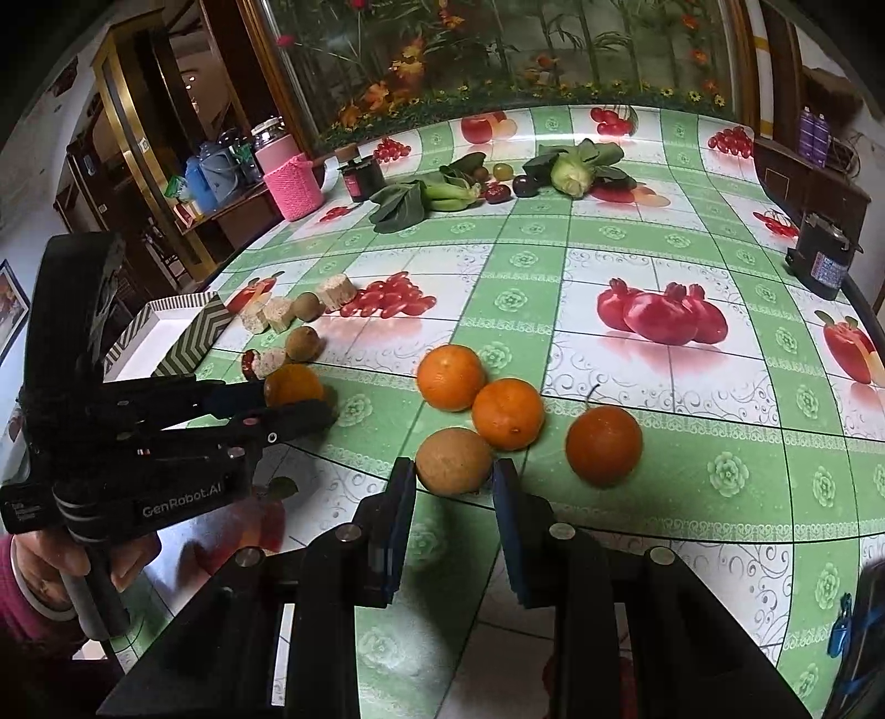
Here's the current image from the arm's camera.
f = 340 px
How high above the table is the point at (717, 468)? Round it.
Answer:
0.00 metres
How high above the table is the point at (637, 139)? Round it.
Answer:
0.03 metres
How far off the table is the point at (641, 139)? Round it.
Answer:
0.03 metres
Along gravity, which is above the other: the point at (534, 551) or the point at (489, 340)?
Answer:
the point at (534, 551)
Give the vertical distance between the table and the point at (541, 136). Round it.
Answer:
0.03 metres
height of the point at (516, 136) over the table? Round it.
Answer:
0.03 metres
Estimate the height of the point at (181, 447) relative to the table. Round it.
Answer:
0.07 metres
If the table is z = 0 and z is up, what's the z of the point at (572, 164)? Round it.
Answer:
0.03 metres
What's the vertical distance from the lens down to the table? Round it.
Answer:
0.14 metres
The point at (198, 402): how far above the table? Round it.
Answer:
0.05 metres
